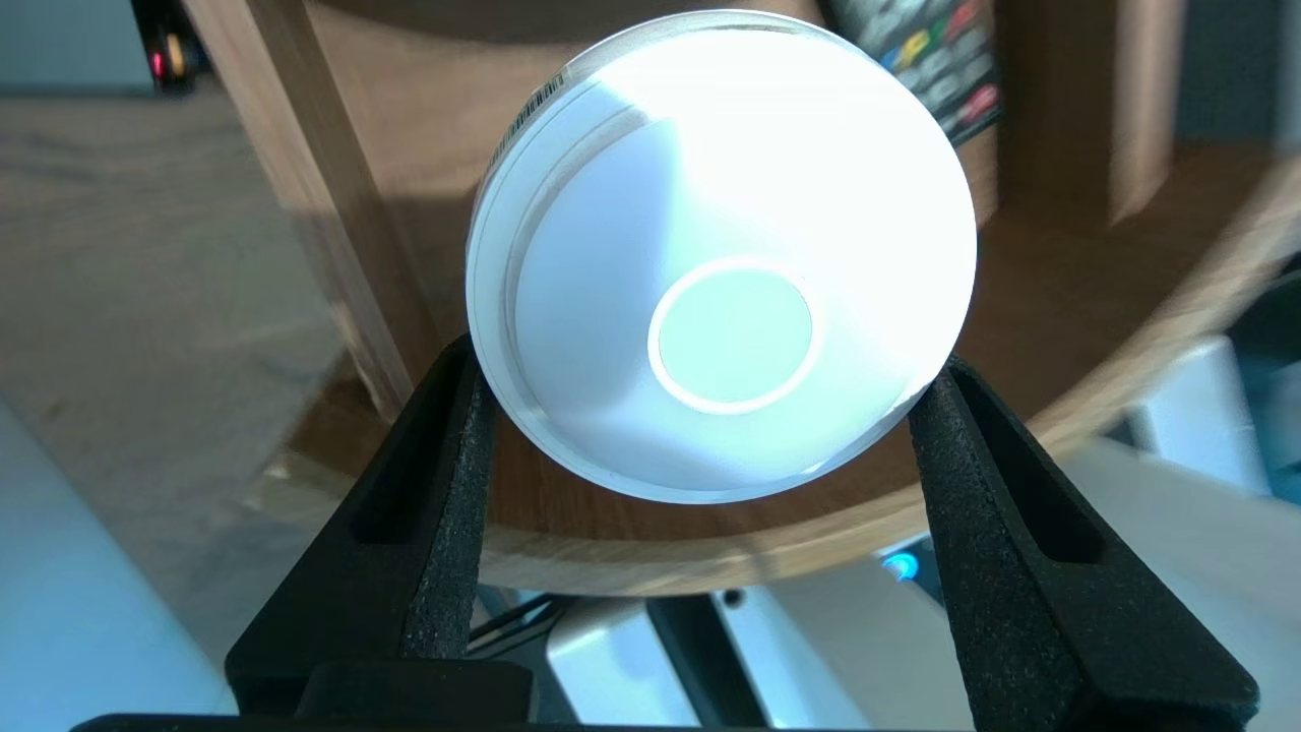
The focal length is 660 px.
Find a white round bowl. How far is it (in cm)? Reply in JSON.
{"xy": [721, 253], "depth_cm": 9.2}
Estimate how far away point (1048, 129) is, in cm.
24.3
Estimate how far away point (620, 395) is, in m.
0.103
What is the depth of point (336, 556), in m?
0.075
